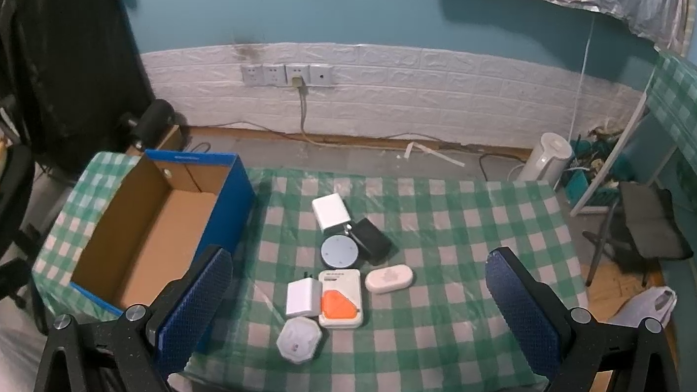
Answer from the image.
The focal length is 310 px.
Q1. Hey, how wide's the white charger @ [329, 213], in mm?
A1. Best guess: 53 mm.

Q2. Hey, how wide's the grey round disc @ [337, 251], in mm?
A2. Best guess: 58 mm.

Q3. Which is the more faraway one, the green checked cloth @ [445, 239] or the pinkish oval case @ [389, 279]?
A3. The green checked cloth is deeper.

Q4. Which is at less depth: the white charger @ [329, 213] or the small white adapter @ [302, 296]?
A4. It's the small white adapter.

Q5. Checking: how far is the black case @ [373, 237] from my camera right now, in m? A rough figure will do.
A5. The depth is 0.46 m.

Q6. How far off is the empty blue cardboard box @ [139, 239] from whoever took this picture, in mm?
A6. 464 mm.

